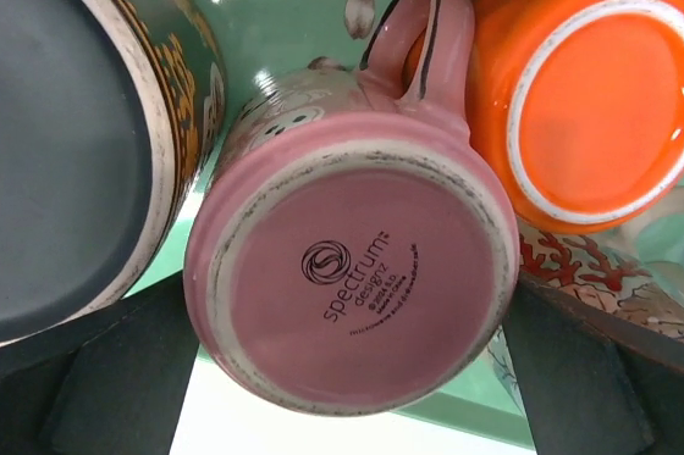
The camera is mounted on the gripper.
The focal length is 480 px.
Measuring horizontal pixel position from the image's left edge, is the dark patterned mug at 60,132 nearer to that edge than the upside-down orange mug at 610,84?
yes
Should a rope on the upside-down orange mug at 610,84 be pulled leftwards to centre it in the frame?
yes
If the image were flipped so that left becomes right, which side of the pink mug at 354,272 would the dark patterned mug at 60,132 be on, left or right?
right
If the upside-down orange mug at 610,84 were put where the dark patterned mug at 60,132 is and the dark patterned mug at 60,132 where the upside-down orange mug at 610,84 is, would the dark patterned mug at 60,132 be moving toward the camera?
no
